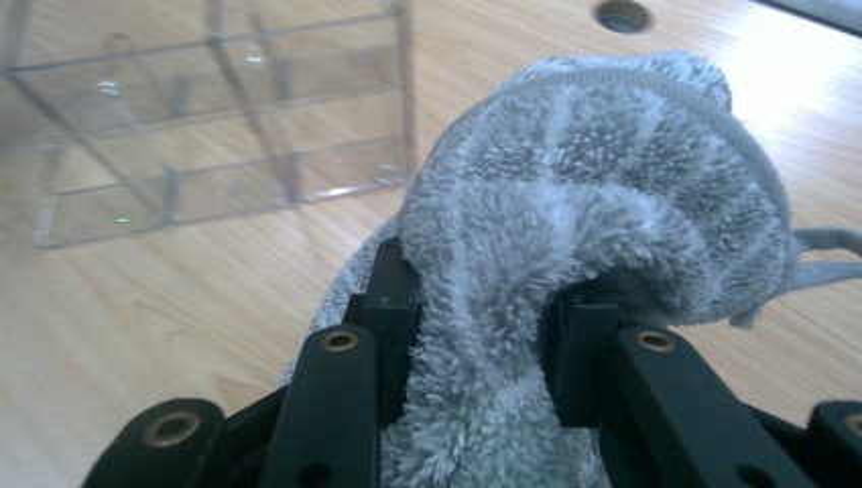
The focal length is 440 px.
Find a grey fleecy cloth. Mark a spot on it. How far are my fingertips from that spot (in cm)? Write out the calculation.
Where the fingertips would meet: pixel (465, 269), depth ≈ 11.2 cm
Grey fleecy cloth: pixel (596, 175), depth ≈ 8.2 cm
Forward = object depth − fingertip depth = 8.2 − 11.2 = -3.0 cm
Right of the fingertips ≈ 2.2 cm
Down from the fingertips ≈ -1.9 cm
Straight-line distance = √(forward² + right² + down²) = √((-3.0)² + 2.2² + (-1.9)²) = 4.2 cm
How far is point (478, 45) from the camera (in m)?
0.36
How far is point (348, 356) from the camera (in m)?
0.07
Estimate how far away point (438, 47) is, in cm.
36.1
